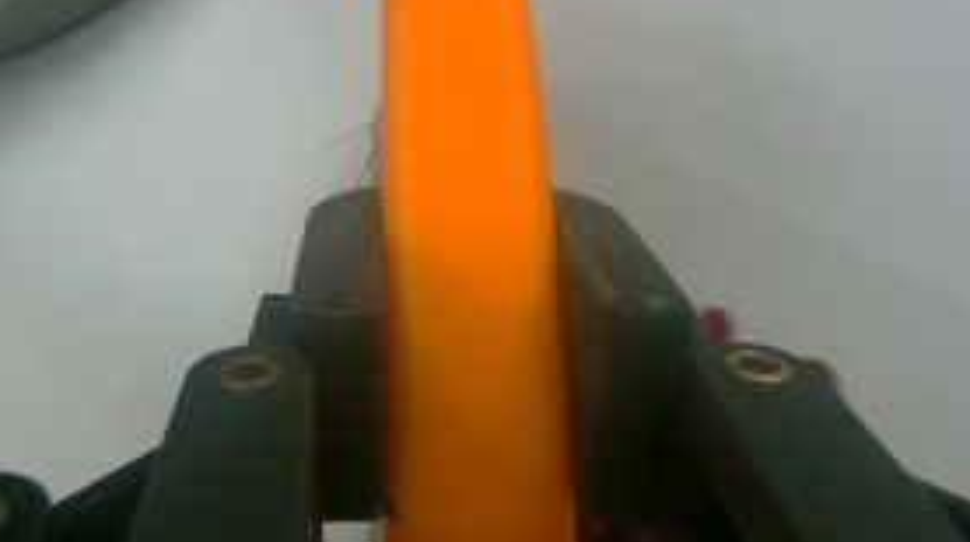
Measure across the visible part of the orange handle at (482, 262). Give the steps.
True span ≈ 2.0 cm
Edges: (386, 262), (555, 262)
Span in the image = 555 − 386 = 169 px
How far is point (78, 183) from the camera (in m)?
0.20
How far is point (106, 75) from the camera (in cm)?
21.0
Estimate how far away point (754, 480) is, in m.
0.06
